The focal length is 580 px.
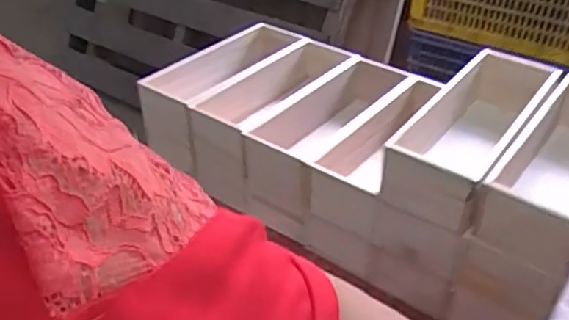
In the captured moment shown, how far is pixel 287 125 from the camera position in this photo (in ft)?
3.306

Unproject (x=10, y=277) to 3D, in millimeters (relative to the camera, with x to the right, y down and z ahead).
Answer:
(-63, 27, 136)

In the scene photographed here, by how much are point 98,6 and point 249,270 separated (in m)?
2.248

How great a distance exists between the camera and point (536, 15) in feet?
5.736

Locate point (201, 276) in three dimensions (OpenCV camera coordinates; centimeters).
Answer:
(-2.8, 4.0, 20.1)

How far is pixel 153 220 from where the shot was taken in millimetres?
184

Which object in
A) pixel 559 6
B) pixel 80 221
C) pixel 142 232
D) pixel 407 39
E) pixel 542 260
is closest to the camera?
pixel 80 221

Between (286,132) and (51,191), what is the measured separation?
34.33 inches

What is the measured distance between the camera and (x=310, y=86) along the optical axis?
3.506ft

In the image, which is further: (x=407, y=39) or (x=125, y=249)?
(x=407, y=39)

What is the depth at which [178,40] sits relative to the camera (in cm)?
209.8

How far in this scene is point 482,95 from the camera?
0.994m

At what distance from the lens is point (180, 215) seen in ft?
0.654

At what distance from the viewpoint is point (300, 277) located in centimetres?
26.7

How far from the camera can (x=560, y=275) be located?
0.666 m

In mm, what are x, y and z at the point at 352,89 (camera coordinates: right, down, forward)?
(133, -139, 1146)

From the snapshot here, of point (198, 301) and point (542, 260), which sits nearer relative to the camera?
point (198, 301)

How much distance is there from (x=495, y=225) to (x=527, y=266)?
0.061 meters

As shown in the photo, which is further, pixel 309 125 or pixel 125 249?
pixel 309 125

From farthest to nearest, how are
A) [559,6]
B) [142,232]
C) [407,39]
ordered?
[407,39], [559,6], [142,232]

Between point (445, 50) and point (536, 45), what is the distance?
0.985ft

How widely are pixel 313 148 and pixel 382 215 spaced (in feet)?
0.906

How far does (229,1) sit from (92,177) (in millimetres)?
1853
